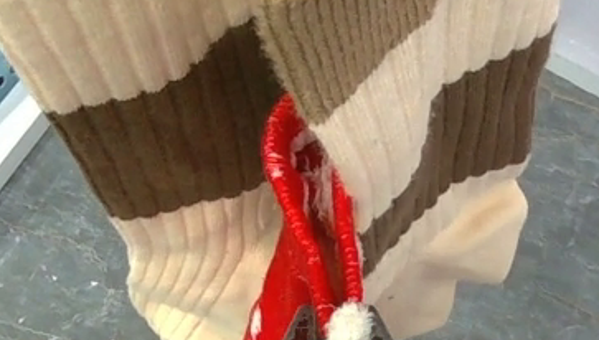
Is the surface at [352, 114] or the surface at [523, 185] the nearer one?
The surface at [352, 114]
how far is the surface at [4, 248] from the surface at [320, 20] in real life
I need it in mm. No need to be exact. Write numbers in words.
Four hundred thirty-five millimetres
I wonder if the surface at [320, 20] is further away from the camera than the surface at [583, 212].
No
